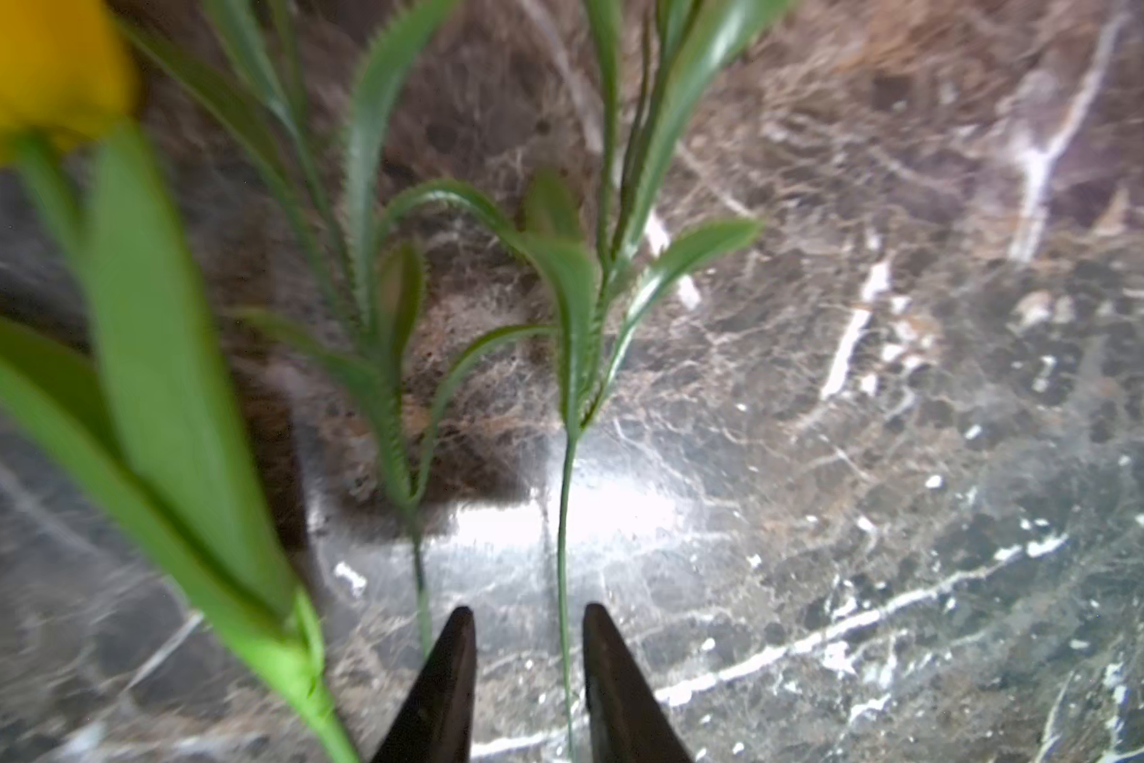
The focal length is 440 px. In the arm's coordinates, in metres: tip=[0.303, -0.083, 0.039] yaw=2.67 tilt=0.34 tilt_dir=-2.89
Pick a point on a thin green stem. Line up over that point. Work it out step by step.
Thin green stem: at (562, 542)
Where the gripper would land: (502, 556)
Gap right in the picture ≈ 0.017 m
Gap up in the picture ≈ 0.002 m
Picture right, in the arm's axes = (cos(yaw), sin(yaw)) = (cos(2.67), sin(2.67)) = (-0.891, 0.454)
Picture up, in the arm's axes = (-sin(yaw), cos(yaw)) = (-0.454, -0.891)
Move = gap right × picture right + gap up × picture up = 0.017 × (-0.891, 0.454) + 0.002 × (-0.454, -0.891) = (-0.016, 0.006) m
New position = tip + move = (0.303, -0.083) + (-0.016, 0.006) = (0.287, -0.077) m
Distance to move = √((-0.016)² + 0.006²) = 0.017 m
Lined up before moving (within 0.02 m)? 0.017 < 0.02, so yes
